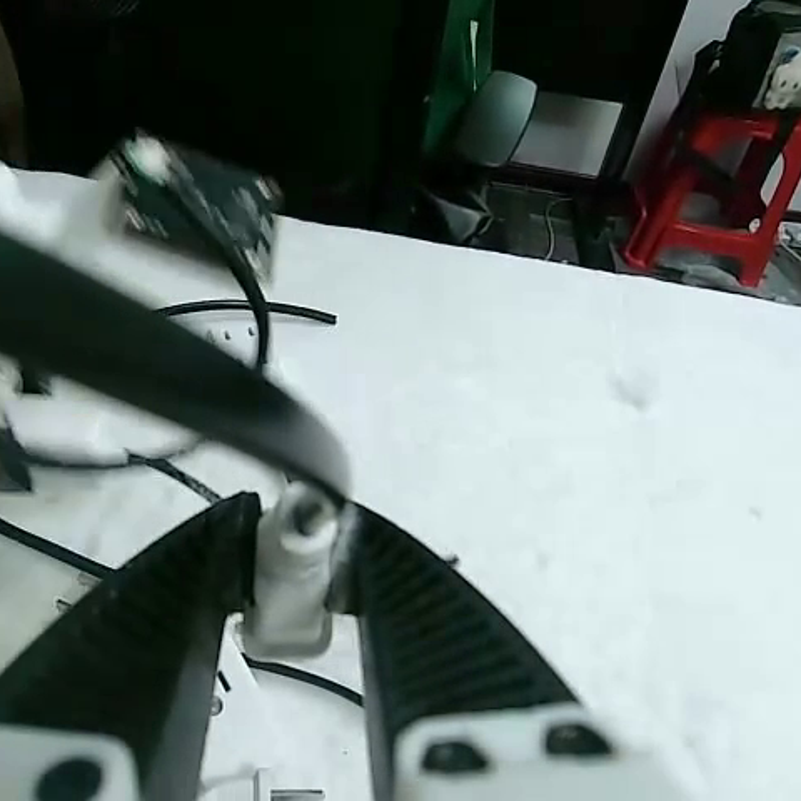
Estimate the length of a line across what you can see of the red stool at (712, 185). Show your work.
True size: about 33.1 cm
Opposite edges: (651, 161), (783, 213)
Size in the image = sqrt((783 - 651)^2 + (213 - 161)^2) = 142 px
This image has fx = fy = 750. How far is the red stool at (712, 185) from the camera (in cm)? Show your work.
Depth = focal length * true size / size in the image = 750 * 33.1 / 142 = 174.8 cm
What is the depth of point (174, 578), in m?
0.113
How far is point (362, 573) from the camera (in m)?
0.118
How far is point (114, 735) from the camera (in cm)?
8.0
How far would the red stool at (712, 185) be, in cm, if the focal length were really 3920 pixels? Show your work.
Depth = focal length * true size / size in the image = 3920 * 33.1 / 142 = 913.7 cm
